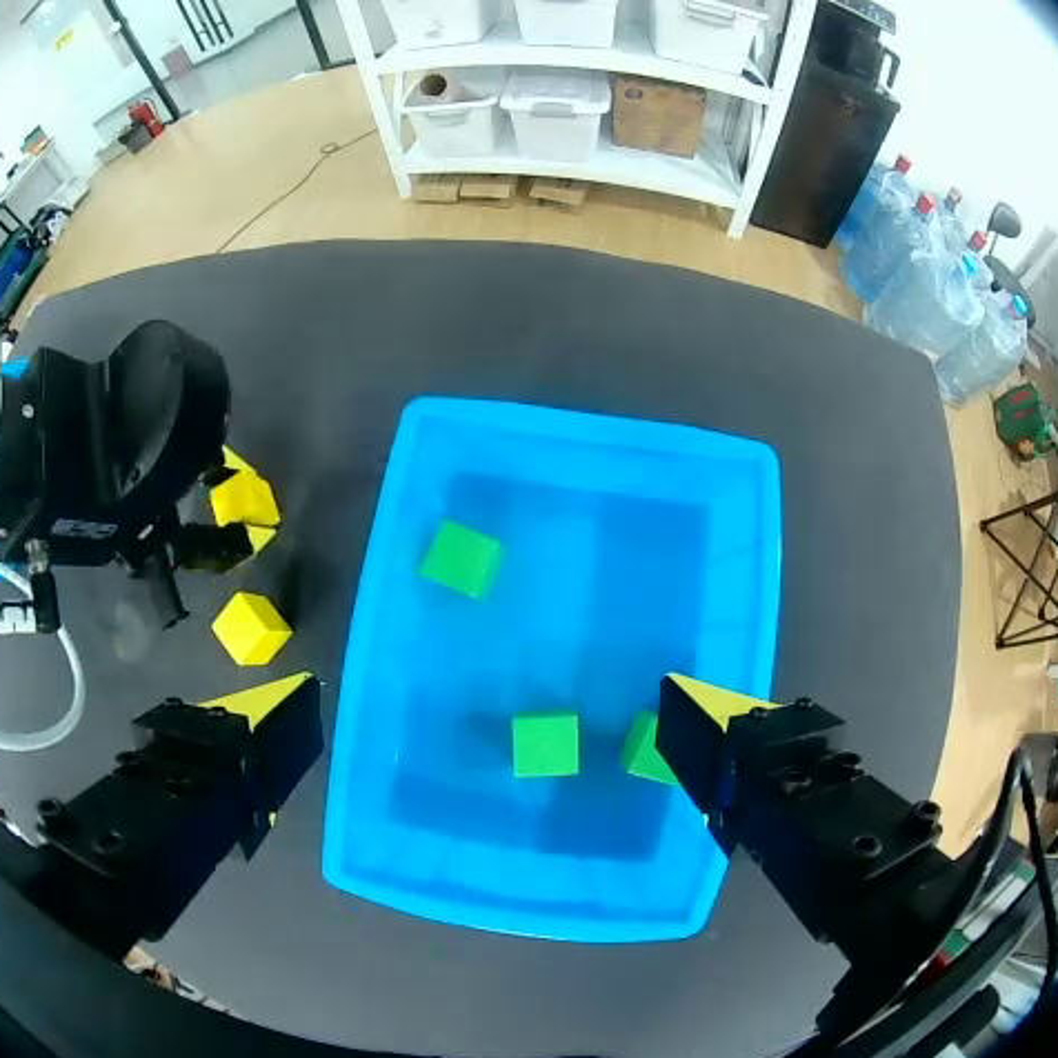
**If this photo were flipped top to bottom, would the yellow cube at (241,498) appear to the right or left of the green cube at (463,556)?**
left

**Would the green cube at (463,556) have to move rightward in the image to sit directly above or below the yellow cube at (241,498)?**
no

